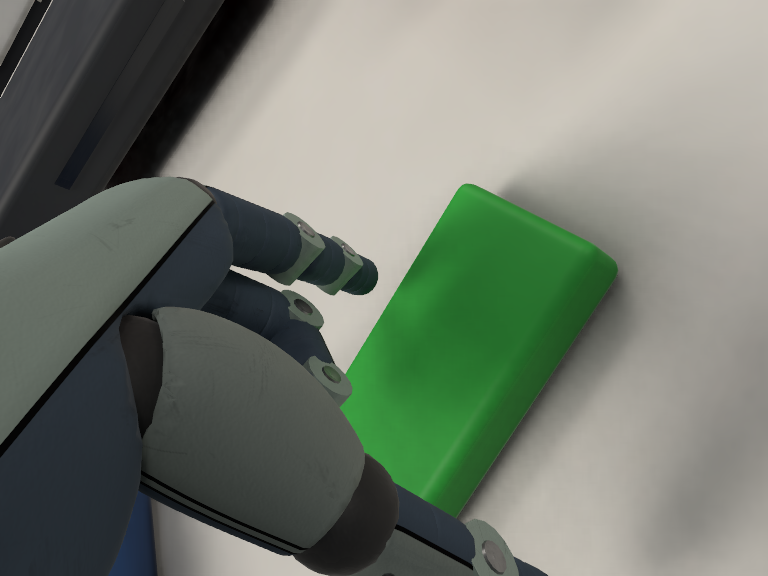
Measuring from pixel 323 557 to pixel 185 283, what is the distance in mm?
45

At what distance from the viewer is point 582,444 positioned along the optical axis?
15.6cm

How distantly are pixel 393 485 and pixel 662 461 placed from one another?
0.250 ft

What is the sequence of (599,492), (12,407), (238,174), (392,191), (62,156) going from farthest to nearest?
(62,156) > (238,174) > (392,191) > (599,492) > (12,407)

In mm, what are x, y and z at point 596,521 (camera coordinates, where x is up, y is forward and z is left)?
(-55, 148, -50)

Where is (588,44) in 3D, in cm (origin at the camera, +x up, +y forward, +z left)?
(7.6, 19.5, -6.4)

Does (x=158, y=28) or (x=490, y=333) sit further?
(x=158, y=28)

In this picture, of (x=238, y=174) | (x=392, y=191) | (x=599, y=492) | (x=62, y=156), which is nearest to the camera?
(x=599, y=492)

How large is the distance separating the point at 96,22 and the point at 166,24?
0.039m

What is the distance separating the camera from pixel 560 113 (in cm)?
19.4

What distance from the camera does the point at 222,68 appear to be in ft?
1.317

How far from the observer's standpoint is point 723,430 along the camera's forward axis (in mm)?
135

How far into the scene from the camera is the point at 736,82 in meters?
0.158

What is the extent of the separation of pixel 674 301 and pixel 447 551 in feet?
0.289

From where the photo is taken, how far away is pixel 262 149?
0.327 metres

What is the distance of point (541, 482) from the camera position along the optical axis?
16.0 centimetres

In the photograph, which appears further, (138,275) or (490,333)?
(490,333)

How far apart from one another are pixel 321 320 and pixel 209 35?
0.353 meters

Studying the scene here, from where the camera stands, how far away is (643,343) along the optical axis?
0.503ft

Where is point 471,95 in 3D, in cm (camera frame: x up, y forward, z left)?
(7.0, 22.6, -3.2)

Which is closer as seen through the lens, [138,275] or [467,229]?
[138,275]

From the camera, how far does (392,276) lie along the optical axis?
0.225 metres

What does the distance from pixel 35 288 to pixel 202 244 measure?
0.034m
